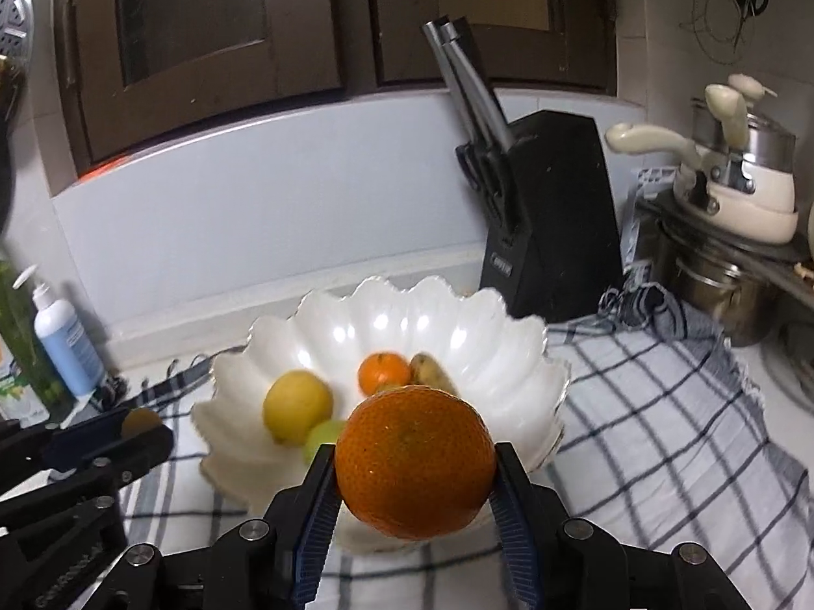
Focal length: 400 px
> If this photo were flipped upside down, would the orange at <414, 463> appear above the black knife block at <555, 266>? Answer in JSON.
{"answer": "yes"}
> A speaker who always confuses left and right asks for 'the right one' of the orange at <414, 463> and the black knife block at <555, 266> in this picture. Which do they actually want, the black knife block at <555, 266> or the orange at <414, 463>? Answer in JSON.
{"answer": "the orange"}
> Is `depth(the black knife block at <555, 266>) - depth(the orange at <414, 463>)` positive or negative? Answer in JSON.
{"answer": "positive"}
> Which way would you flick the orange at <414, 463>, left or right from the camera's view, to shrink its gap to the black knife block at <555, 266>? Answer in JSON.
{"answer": "right"}
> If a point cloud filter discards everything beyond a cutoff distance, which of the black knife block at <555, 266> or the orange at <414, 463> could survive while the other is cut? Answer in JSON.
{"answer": "the orange"}
